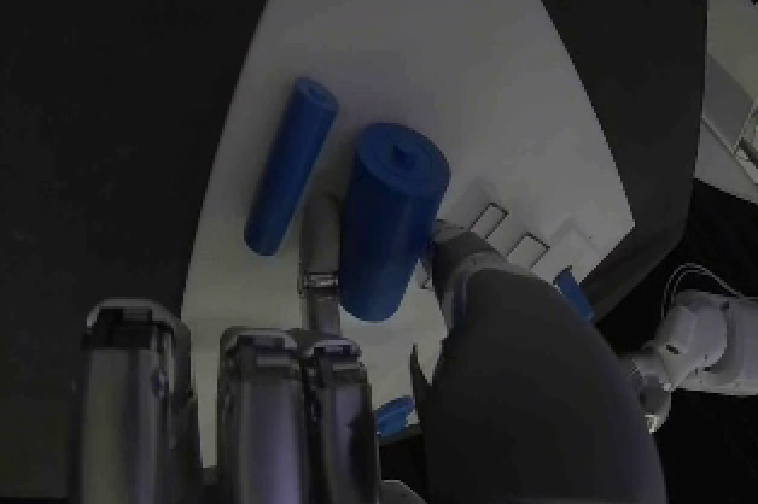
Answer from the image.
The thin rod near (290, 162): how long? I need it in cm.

close to 4.9 cm

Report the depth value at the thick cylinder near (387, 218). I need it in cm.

Close to 9.8 cm.

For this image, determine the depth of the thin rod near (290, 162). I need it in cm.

Roughly 8.9 cm.

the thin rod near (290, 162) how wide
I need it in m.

Somewhere near 0.014 m.

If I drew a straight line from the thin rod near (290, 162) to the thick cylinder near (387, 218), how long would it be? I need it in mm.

The distance is about 32 mm.

